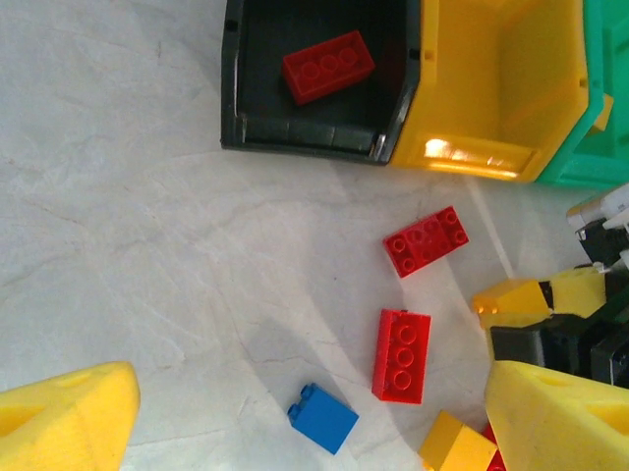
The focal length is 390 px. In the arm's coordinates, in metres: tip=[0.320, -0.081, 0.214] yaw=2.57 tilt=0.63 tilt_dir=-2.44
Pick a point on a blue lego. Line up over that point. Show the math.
Blue lego: at (323, 417)
Spot straight below the gripper: (254, 323)
Offset right in the image ≈ 0.047 m
Offset up in the image ≈ -0.066 m
Image right, in the arm's axes = (cos(yaw), sin(yaw)) = (cos(2.57), sin(2.57)) = (-0.841, 0.541)
Image up, in the arm's axes = (-sin(yaw), cos(yaw)) = (-0.541, -0.841)
Move = offset right · image right + offset up · image up = 0.047 · (-0.841, 0.541) + (-0.066) · (-0.541, -0.841) = (-0.004, 0.081) m
Goal = tip + move = (0.320, -0.081) + (-0.004, 0.081) = (0.316, 0.000) m
Length of the move = √((-0.004)² + 0.081²) = 0.081 m
Lined up already (within 0.02 m)? 0.081 ≥ 0.02, so no
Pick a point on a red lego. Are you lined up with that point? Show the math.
Red lego: at (402, 355)
Spot straight below the gripper: (254, 323)
Offset right in the image ≈ 0.105 m
Offset up in the image ≈ -0.025 m
Image right, in the arm's axes = (cos(yaw), sin(yaw)) = (cos(2.57), sin(2.57)) = (-0.841, 0.541)
Image up, in the arm's axes = (-sin(yaw), cos(yaw)) = (-0.541, -0.841)
Move = offset right · image right + offset up · image up = 0.105 · (-0.841, 0.541) + (-0.025) · (-0.541, -0.841) = (-0.075, 0.078) m
Goal = tip + move = (0.320, -0.081) + (-0.075, 0.078) = (0.245, -0.003) m
Length of the move = √((-0.075)² + 0.078²) = 0.108 m
Lined up (within 0.02 m)? 0.108 ≥ 0.02, so no
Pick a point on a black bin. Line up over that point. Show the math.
Black bin: at (392, 60)
Spot straight below the gripper: (254, 323)
Offset right in the image ≈ 0.086 m
Offset up in the image ≈ 0.178 m
Image right, in the arm's axes = (cos(yaw), sin(yaw)) = (cos(2.57), sin(2.57)) = (-0.841, 0.541)
Image up, in the arm's axes = (-sin(yaw), cos(yaw)) = (-0.541, -0.841)
Move = offset right · image right + offset up · image up = 0.086 · (-0.841, 0.541) + 0.178 · (-0.541, -0.841) = (-0.169, -0.103) m
Goal = tip + move = (0.320, -0.081) + (-0.169, -0.103) = (0.151, -0.184) m
Length of the move = √((-0.169)² + (-0.103)²) = 0.198 m
Lined up already (within 0.02 m)? 0.198 ≥ 0.02, so no
